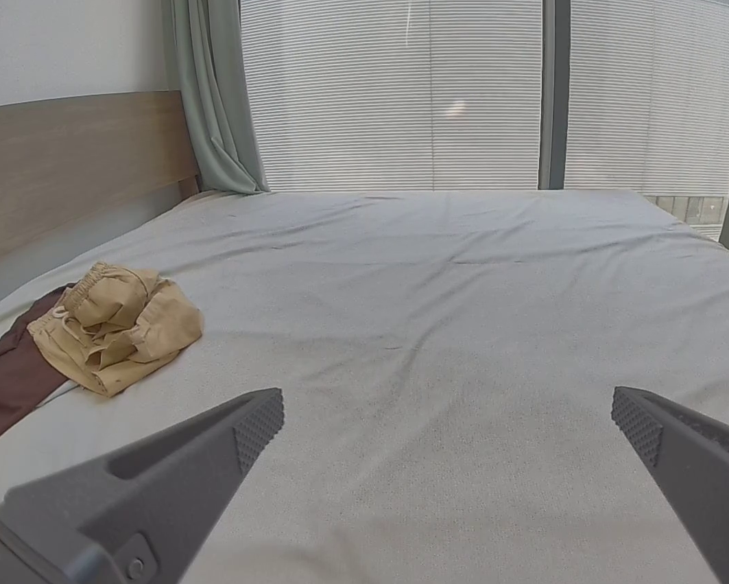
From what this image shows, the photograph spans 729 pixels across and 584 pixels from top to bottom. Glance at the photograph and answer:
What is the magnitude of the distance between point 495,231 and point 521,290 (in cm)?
32.9

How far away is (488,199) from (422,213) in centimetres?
28.0

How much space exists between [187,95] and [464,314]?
1444mm

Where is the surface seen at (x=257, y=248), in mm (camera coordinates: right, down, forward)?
(-293, -112, 972)

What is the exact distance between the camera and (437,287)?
704 mm

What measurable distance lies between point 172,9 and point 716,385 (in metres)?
2.042

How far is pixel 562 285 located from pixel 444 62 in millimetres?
1131

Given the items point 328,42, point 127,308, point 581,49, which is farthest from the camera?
point 328,42

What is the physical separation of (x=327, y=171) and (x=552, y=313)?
1.295 m

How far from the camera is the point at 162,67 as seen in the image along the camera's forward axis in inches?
51.99

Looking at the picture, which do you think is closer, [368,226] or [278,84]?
[368,226]

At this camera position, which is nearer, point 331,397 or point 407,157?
point 331,397

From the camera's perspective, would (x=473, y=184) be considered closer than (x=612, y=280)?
No

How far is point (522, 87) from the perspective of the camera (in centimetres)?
121.9

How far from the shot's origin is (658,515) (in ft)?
0.819

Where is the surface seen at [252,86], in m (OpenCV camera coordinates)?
(-0.567, -0.919, 1.483)

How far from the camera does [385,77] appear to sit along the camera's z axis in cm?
134.2

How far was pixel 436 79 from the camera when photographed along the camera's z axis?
1297 mm

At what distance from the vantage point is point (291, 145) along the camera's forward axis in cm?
158.2

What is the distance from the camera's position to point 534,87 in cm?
120.6

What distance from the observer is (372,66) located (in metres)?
1.334

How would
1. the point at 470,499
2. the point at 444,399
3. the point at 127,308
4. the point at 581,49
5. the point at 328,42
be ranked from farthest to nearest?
the point at 328,42 > the point at 581,49 > the point at 127,308 > the point at 444,399 > the point at 470,499

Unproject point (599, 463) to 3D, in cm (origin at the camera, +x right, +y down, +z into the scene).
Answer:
(23.9, 19.9, 32.1)
